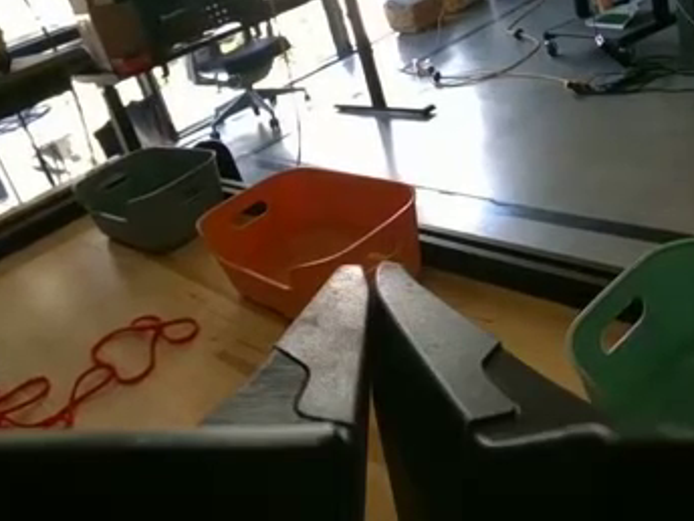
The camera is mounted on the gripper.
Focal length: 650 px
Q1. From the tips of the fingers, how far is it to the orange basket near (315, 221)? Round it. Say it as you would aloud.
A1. Forty-one centimetres.

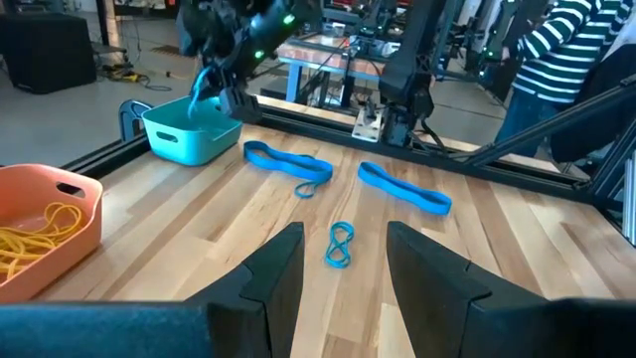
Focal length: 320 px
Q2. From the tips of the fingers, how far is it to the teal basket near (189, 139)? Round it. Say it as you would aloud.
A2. Thirty-seven centimetres.

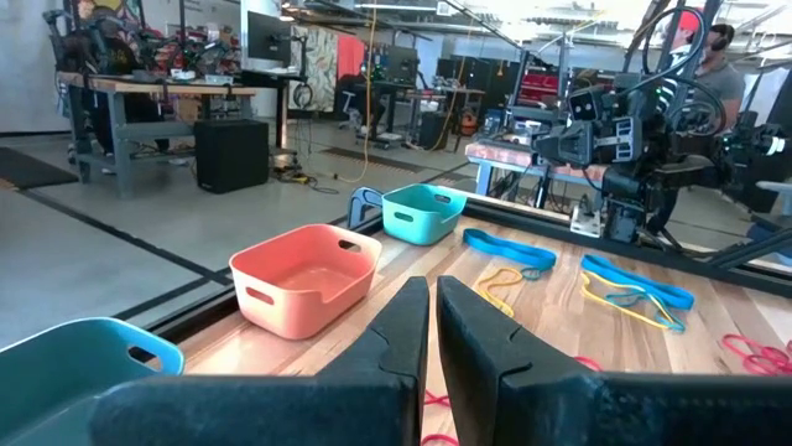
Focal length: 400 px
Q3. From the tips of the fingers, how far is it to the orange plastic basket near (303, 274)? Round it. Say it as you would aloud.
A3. Thirty-nine centimetres.

